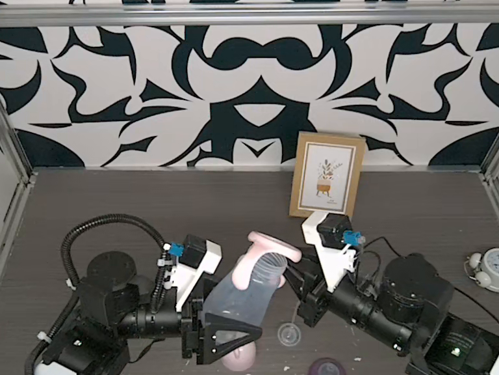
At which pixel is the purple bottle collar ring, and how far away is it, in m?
(326, 374), 0.876 m
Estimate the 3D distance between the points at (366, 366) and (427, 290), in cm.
46.0
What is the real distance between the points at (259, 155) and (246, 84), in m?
0.207
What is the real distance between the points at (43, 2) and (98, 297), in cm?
67.5
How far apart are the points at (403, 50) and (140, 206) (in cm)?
68.1
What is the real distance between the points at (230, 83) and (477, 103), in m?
0.568
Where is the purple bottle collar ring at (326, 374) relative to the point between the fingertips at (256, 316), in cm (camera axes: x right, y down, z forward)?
13.3, 14.4, 21.7
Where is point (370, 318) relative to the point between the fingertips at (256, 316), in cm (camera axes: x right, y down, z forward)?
12.7, -1.6, -9.2
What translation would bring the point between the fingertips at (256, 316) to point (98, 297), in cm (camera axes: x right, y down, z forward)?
-18.2, -4.2, -10.8
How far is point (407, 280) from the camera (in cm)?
50.5
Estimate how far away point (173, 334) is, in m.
0.629
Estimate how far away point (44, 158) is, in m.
1.242
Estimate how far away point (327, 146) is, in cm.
106.0
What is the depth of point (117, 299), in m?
0.576
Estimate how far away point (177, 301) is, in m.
0.615
